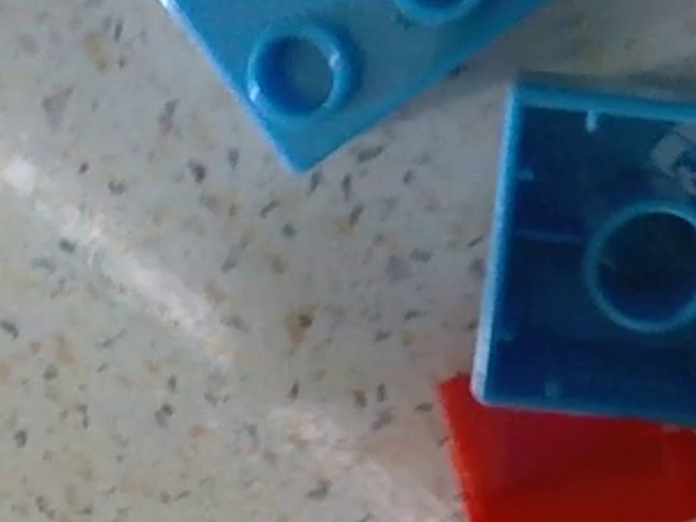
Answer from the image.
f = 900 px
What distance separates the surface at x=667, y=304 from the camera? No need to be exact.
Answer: I'd estimate 3 inches.
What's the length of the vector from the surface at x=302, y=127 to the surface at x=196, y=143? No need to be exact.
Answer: My estimate is 1 inch.
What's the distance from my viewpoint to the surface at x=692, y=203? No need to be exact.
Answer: 3 inches, roughly.
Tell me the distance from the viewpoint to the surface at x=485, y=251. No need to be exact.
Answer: Roughly 4 inches.
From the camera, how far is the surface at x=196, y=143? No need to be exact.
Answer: 4 inches, roughly.
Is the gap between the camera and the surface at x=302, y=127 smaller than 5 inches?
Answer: yes
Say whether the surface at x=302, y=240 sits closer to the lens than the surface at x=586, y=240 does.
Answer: no
